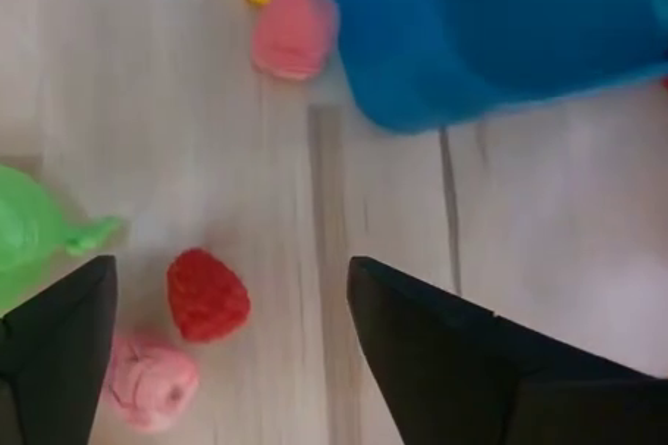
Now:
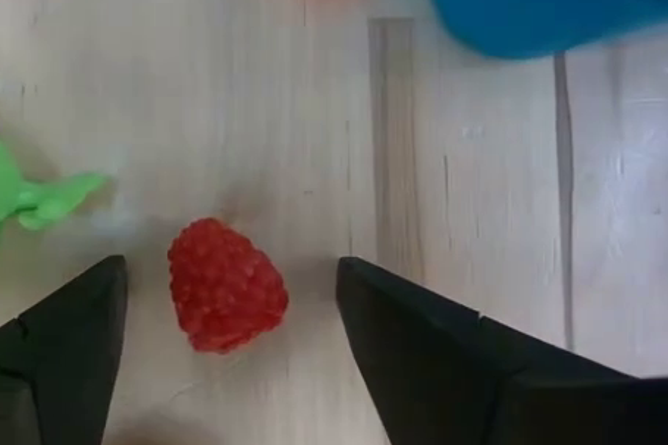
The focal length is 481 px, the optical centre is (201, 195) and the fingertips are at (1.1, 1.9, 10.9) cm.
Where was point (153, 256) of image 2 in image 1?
[157, 275]
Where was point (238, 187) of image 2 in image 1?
[215, 225]
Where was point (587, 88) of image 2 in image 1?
[464, 153]
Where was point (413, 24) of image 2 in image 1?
[340, 109]
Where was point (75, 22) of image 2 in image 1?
[99, 110]
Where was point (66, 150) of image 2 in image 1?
[93, 199]
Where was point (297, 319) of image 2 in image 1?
[261, 320]
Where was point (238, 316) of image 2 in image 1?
[216, 317]
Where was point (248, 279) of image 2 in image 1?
[221, 288]
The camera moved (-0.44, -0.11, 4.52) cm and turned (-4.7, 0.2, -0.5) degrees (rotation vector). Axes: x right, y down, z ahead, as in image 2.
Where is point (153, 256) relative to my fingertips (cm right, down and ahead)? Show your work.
Same point in image 1: (157, 275)
Lens distortion: small
Corrected for the turn = (157, 275) rotated by (4.7, -0.2, 0.5) degrees = (155, 235)
Disparity in y = 235 - 256 = -21 px
Pixels from centre = 235 - 195 = 40 px
Depth = (focal length * move down - pixels from centre * move ahead) / disparity = (481 * (-0.11) - 40 * 4.52) / (-21) = (-52.91 - 180.8) / (-21) = -233.71 / (-21) = 11.1 cm
Right of the camera = (x - centre x) * depth / focal length = (153 - 201) * 11.1 / 481 = -1.1 cm
Down from the camera = (y - centre y) * depth / focal length = (256 - 195) * 11.1 / 481 = 1.4 cm
Offset = (right, down, depth) - fingertips = (-1.1, 1.4, 11.1) - (1.1, 1.9, 10.9) = (-2.2, -0.5, 0.2) cm
Is that point where the fingertips would close? maybe
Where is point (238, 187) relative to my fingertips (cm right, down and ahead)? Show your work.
Same point in image 1: (215, 225)
Lens distortion: small
Corrected for the turn = (215, 225) rotated by (4.7, -0.2, 0.5) degrees = (213, 186)
Disparity in x = 213 - 238 = -25 px
Pixels from centre = 213 - 201 = 12 px
Depth = (focal length * move right - pixels from centre * move ahead) / disparity = (481 * (-0.44) - 12 * 4.52) / (-25) = (-211.64 - 54.24) / (-25) = -265.88 / (-25) = 10.6 cm
Right of the camera = (x - centre x) * depth / focal length = (238 - 201) * 10.6 / 481 = 0.8 cm
Down from the camera = (y - centre y) * depth / focal length = (187 - 195) * 10.6 / 481 = -0.2 cm
Offset = (right, down, depth) - fingertips = (0.8, -0.2, 10.6) - (1.1, 1.9, 10.9) = (-0.3, -2.1, -0.3) cm
Is that point where the fingertips would close? no
